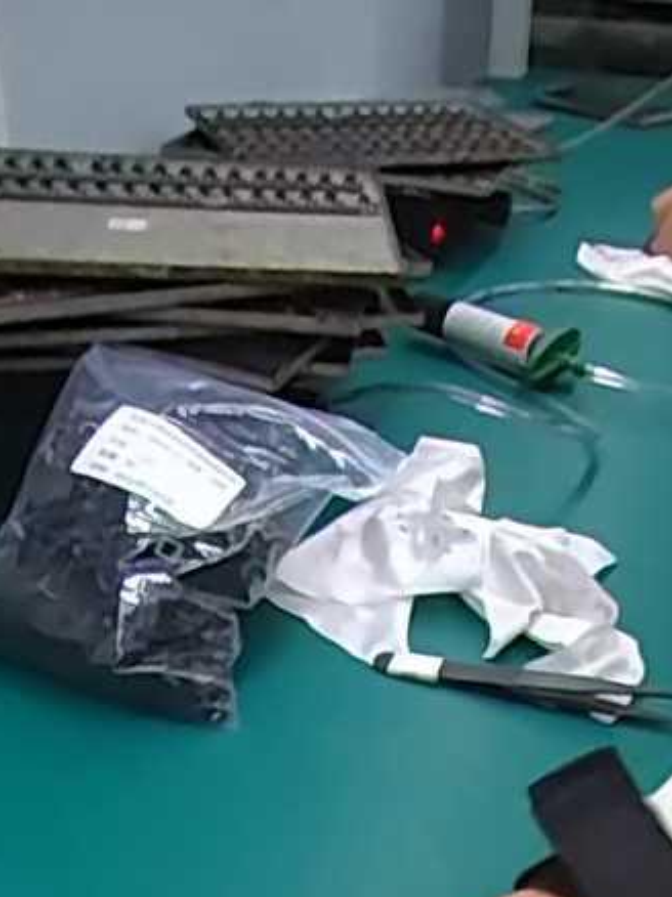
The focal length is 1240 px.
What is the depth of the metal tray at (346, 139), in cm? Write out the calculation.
Endpoints: (194, 134), (541, 136)
Actual size ≈ 27.2 cm
Size in the image = √((541 - 194)² + (136 - 134)²) = 347 px
Depth = focal length × actual size / size in the image = 1240 × 27.2 / 347 = 97.2 cm
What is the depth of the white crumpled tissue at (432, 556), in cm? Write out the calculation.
Endpoints: (278, 563), (615, 563)
Actual size ≈ 14.4 cm
Size in the image = 615 - 278 = 337 px
Depth = focal length × actual size / size in the image = 1240 × 14.4 / 337 = 53.0 cm
